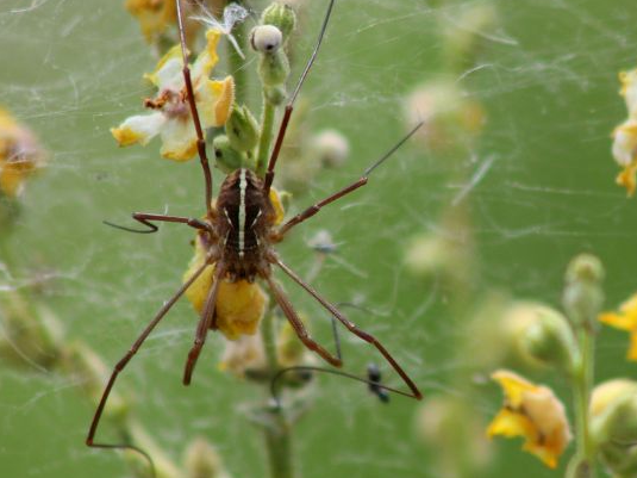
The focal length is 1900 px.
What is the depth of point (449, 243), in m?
0.18
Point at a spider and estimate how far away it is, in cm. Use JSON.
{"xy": [243, 223], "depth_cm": 14.2}
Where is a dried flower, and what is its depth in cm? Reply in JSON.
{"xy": [178, 103], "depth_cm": 13.8}
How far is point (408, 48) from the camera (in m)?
0.16
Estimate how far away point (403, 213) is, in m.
0.18
